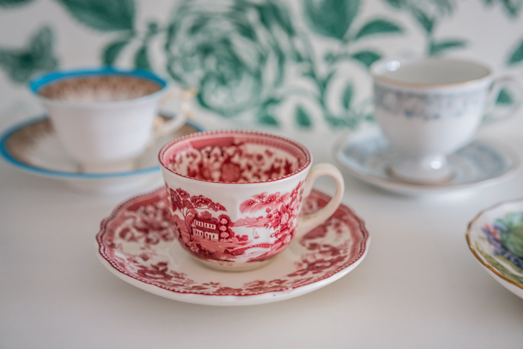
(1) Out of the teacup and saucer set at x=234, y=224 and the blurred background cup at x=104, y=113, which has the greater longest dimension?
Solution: the teacup and saucer set
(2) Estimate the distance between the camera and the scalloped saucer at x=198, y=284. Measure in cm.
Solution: 38.4 centimeters
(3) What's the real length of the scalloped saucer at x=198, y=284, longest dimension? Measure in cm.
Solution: 14.4 centimeters
